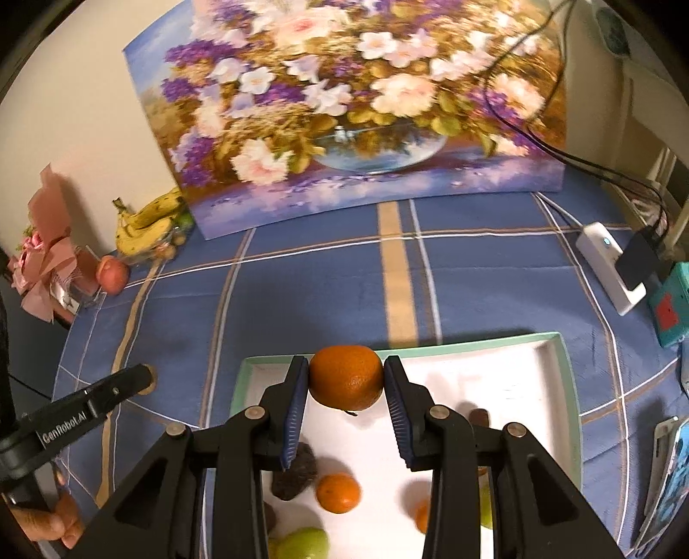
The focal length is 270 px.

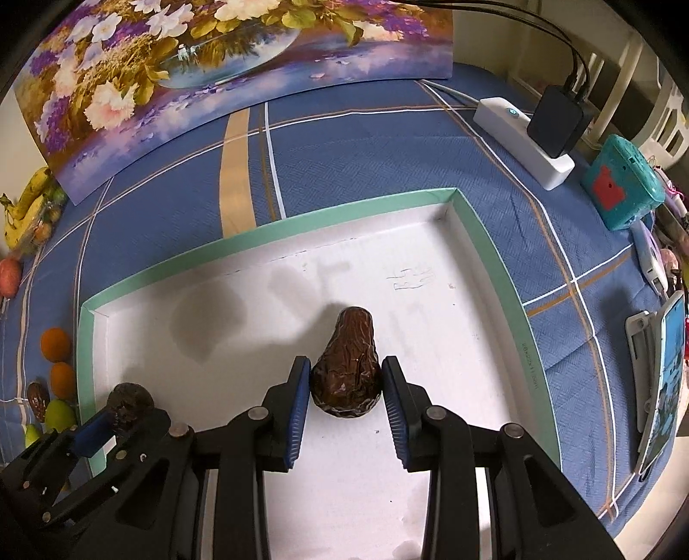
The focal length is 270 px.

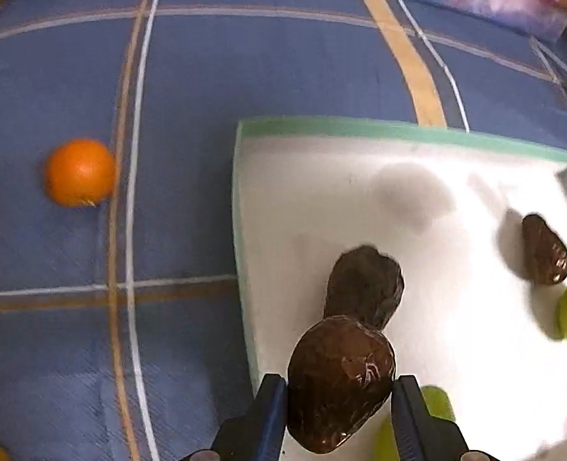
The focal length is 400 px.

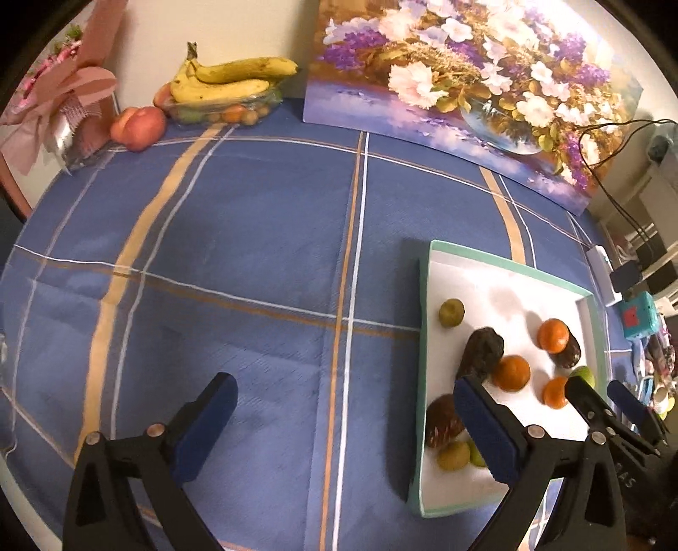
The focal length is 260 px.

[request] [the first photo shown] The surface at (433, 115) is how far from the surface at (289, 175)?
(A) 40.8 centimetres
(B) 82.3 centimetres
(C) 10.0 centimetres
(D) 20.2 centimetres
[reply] D
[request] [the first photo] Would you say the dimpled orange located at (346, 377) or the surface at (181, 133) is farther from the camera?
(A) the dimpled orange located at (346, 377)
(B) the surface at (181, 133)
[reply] B
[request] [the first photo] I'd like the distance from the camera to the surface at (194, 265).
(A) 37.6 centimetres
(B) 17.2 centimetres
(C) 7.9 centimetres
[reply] A
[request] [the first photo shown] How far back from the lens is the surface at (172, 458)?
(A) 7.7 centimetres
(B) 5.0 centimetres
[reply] B
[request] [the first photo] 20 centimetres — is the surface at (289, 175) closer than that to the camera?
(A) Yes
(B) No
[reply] B
